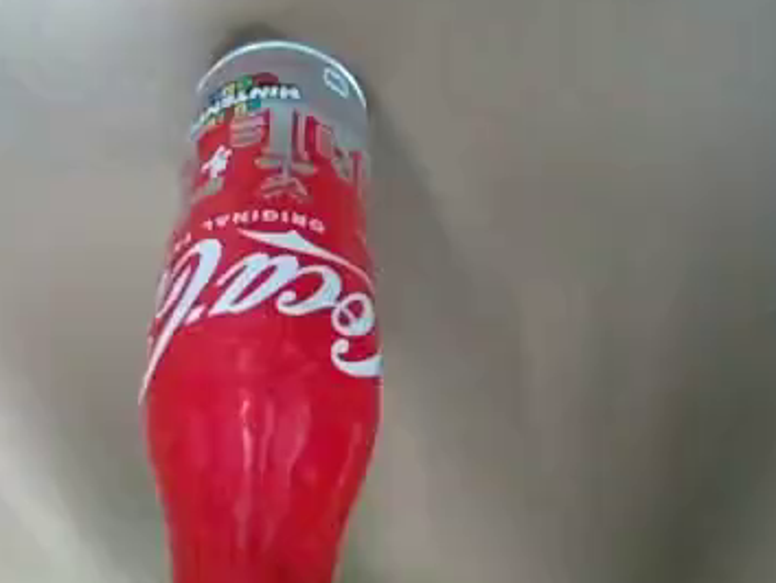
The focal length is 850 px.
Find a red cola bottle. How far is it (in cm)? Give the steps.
Position in the image: (264, 353)
Edges: (145, 423), (378, 423)
Apparent size = 378 - 145 = 233 px
Real size ≈ 4.6 cm
Distance from the camera = focal length · real size / apparent size = 850 · 4.6 / 233 = 16.8 cm
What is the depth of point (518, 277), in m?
0.31
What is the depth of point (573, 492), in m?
0.41
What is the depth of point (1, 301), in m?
0.32
